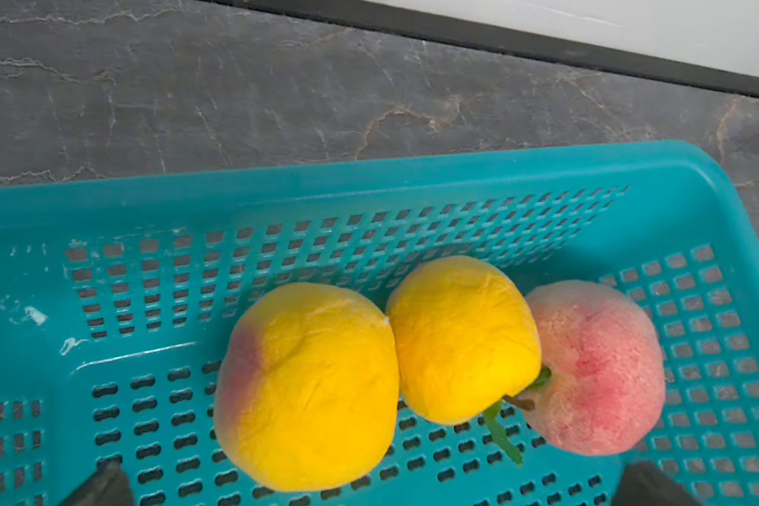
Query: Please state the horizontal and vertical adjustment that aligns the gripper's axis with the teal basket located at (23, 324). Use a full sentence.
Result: In the gripper's frame, pointing the fingers straight at the teal basket located at (23, 324) calls for a shift of 4.9 inches to the left and 1.5 inches down.
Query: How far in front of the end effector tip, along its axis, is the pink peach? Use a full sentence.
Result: The gripper's remaining advance to be level with the pink peach is 4.3 inches.
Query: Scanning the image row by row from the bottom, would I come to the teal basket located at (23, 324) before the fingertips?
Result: No.
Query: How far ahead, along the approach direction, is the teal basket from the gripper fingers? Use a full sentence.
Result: The forward distance from the fingertips along the gripper's axis to the teal basket is 3.3 inches.
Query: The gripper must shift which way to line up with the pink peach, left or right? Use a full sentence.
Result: With the gripper as reference, the pink peach sits to the right.
